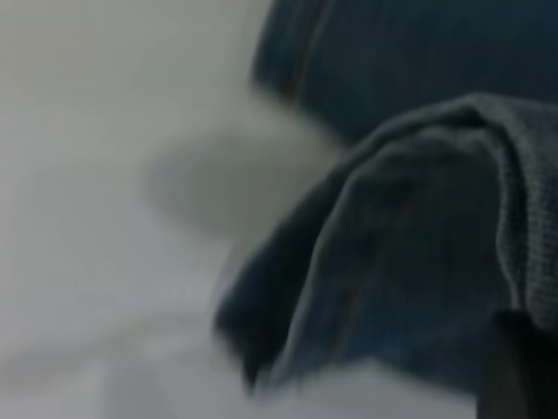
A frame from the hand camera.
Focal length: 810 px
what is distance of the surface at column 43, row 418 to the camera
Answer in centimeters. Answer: 23.6 cm.
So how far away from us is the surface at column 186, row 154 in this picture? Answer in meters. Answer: Somewhere near 0.247 m.
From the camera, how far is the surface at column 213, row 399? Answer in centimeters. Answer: 24.0 cm, roughly.
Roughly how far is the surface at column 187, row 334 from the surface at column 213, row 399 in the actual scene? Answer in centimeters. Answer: Just about 2.0 cm.
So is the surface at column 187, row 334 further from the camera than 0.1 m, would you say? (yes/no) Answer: Yes
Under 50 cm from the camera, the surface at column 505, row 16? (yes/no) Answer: Yes
